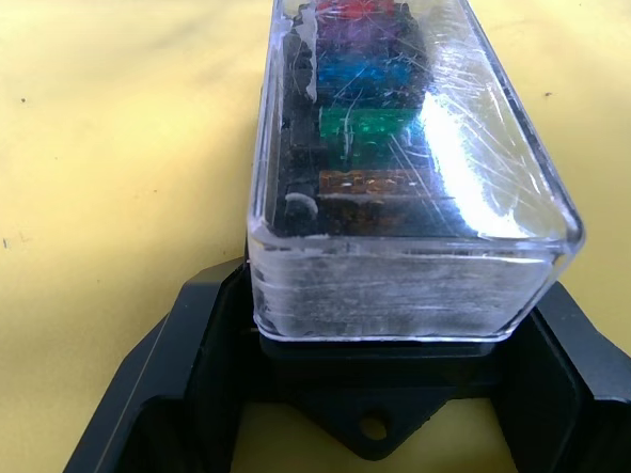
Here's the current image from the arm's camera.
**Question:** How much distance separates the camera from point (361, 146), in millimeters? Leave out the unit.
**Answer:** 66

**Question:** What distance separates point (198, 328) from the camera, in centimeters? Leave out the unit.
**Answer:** 6.3

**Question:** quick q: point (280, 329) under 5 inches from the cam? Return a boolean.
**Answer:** true

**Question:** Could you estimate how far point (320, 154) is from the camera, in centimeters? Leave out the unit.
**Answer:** 6.4

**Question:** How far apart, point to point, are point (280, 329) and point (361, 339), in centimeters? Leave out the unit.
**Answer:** 1.3

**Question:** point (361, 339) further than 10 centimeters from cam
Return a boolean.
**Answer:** false

